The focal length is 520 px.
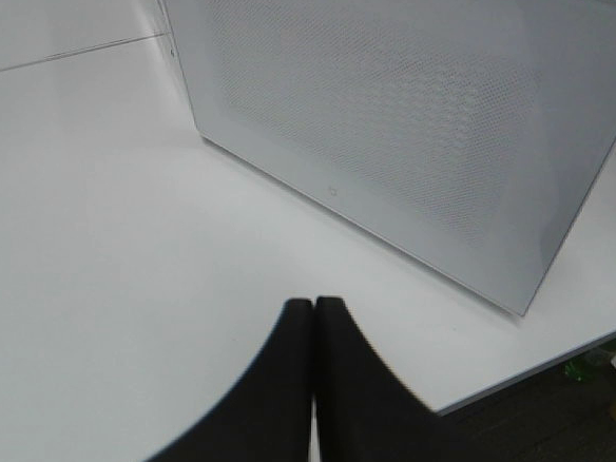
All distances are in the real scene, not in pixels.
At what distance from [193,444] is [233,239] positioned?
1.302ft

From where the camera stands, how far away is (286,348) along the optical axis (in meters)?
0.09

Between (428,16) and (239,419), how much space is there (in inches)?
9.99

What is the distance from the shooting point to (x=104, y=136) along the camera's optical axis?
1.816 ft

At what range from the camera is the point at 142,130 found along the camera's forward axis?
0.56m

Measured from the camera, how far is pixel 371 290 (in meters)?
0.42

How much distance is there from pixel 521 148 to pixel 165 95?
433 mm

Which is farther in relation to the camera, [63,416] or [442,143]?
[63,416]

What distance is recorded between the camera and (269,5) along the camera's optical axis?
350 millimetres

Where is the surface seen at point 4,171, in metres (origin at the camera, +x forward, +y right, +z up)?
(0.525, -0.303, 0.060)

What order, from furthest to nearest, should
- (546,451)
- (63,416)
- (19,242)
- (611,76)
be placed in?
(546,451), (19,242), (63,416), (611,76)

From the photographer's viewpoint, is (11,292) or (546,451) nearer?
(11,292)

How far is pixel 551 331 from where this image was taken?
15.51 inches

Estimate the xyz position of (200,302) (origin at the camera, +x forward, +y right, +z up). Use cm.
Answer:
(42.1, -8.5, -5.7)

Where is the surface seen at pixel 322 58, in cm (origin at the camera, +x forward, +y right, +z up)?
(34.7, 1.0, 11.7)

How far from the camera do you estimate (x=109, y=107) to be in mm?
584

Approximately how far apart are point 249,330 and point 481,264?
17.9 cm

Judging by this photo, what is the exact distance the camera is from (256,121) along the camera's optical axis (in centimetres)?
45.2

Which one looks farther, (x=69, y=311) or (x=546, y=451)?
(x=546, y=451)

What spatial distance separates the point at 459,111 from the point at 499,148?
0.03 meters

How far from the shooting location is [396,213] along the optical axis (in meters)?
0.40

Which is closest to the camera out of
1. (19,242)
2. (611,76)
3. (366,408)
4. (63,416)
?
(366,408)

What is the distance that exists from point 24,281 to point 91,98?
24.8cm
